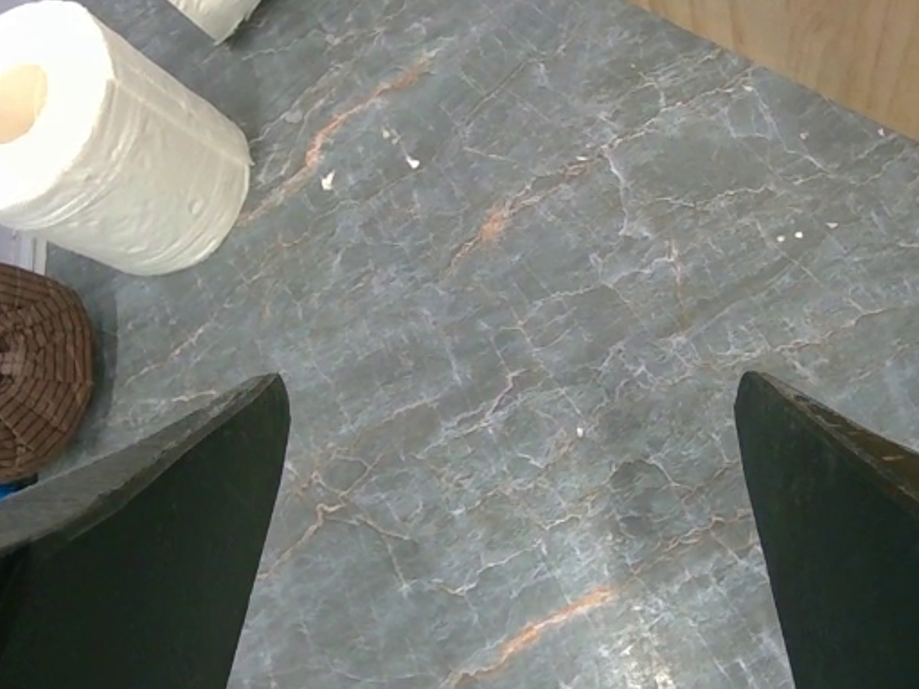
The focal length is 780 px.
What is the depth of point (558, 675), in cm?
30.3
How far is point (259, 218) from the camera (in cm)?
40.6
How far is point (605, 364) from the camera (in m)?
0.331
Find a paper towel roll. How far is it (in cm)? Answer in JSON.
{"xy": [78, 150], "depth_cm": 31.8}
